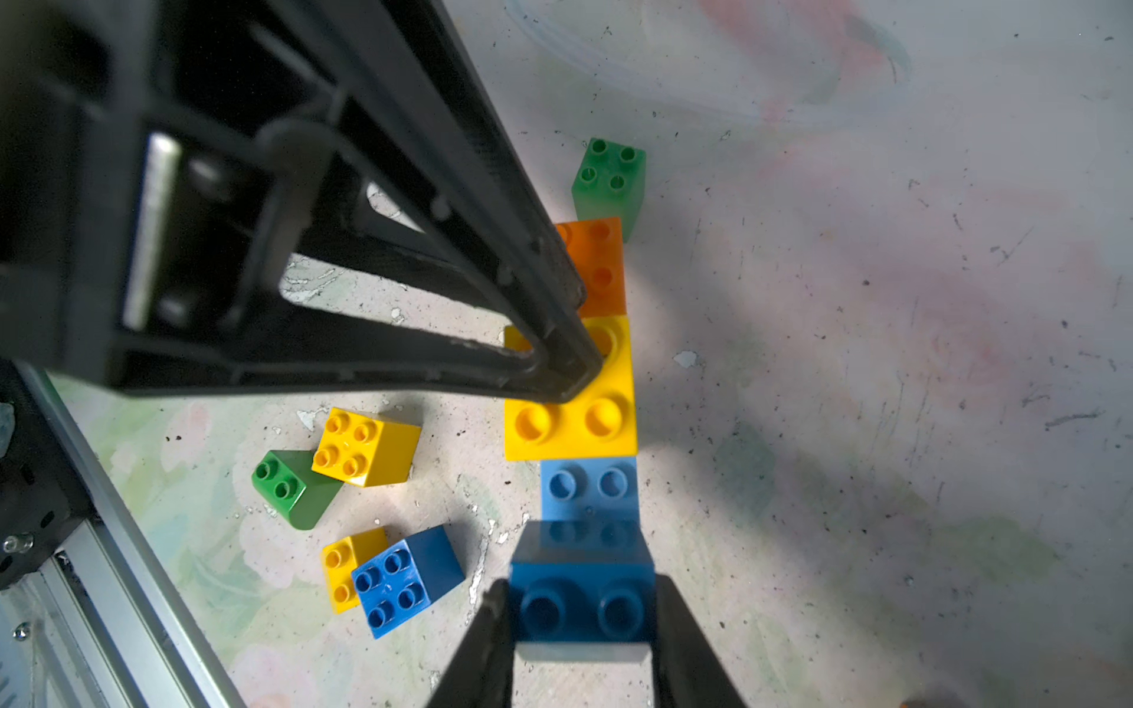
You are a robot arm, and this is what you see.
Please work out how wide the blue brick @ 411,573 is. Use m. Answer: Roughly 0.031 m
Taking depth into account, what's the distance between the yellow square brick @ 367,448 and the blue brick @ 411,573, in m? Answer: Roughly 0.061 m
